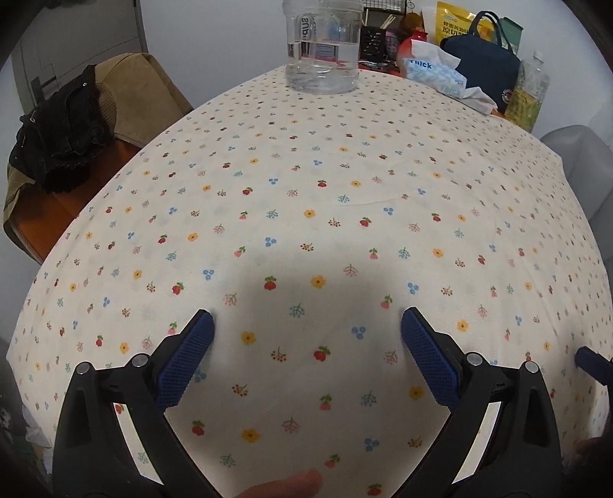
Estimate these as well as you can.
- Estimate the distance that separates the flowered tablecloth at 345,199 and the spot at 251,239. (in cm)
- Around 7.1 cm.
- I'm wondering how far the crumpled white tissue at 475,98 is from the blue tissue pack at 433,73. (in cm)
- Around 15.3 cm.
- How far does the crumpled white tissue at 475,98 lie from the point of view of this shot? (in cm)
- Around 37.4 cm.
